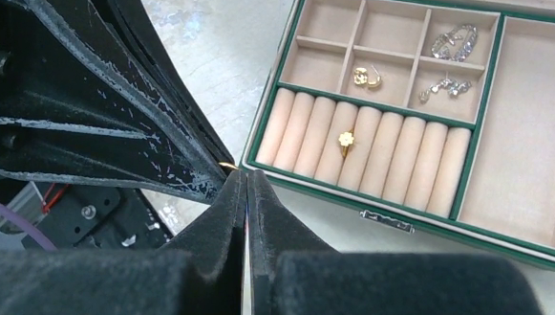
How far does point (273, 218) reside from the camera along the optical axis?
9.8 cm

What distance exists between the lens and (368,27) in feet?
1.088

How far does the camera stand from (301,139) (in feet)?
1.035

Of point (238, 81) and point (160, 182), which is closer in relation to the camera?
point (160, 182)

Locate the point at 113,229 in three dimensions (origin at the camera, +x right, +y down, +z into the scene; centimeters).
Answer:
(-15.8, 6.9, 39.2)

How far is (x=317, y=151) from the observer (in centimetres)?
31.0

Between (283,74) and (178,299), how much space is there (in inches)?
11.95

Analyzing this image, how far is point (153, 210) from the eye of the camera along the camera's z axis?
392mm

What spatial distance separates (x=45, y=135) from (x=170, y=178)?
0.045m

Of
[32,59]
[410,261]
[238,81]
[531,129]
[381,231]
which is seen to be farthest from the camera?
[238,81]

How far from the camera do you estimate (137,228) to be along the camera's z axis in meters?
0.388

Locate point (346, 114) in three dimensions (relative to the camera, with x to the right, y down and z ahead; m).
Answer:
(0.050, -0.032, 0.309)

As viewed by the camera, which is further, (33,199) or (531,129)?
(33,199)

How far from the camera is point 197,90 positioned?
0.405 m

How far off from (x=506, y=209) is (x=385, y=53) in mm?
136

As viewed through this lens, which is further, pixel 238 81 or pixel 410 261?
pixel 238 81

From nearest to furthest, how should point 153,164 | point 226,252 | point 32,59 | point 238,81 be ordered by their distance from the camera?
point 226,252 → point 32,59 → point 153,164 → point 238,81

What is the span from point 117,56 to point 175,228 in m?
0.290

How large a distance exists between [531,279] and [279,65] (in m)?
0.241

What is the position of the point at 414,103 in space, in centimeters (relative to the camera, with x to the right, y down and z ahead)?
(10.1, -4.0, 31.3)

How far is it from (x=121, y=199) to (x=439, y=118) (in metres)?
0.288

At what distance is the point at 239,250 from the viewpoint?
8.2 cm

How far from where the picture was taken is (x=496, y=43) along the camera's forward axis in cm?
29.1
